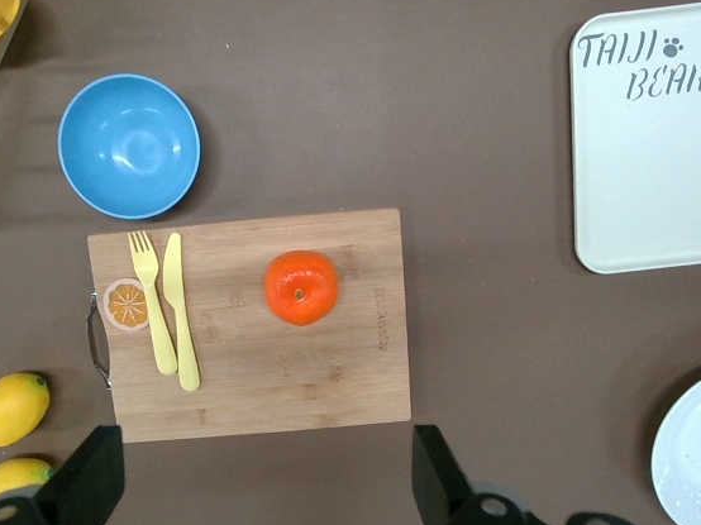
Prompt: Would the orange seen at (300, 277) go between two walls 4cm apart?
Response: no

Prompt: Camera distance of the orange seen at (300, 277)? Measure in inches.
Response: About 18.3in.

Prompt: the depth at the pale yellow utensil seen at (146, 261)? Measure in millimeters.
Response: I'd estimate 514mm.

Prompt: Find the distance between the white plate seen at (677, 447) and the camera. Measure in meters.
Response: Roughly 0.544m.

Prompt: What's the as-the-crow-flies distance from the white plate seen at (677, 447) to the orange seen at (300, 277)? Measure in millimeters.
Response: 471mm

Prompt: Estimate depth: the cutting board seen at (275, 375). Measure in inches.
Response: Maybe 21.1in.

